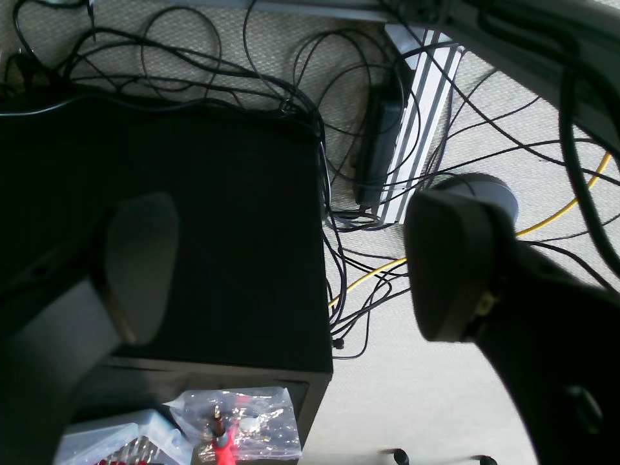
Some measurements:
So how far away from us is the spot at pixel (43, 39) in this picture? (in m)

The distance between the lens and the spot at pixel (43, 39) is 0.570 metres.

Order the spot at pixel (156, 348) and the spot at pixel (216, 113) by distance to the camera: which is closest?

Measured from the camera, the closer of the spot at pixel (156, 348) and the spot at pixel (216, 113) is the spot at pixel (156, 348).

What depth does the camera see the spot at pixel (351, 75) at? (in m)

The camera is separated from the spot at pixel (351, 75) by 0.603 metres.

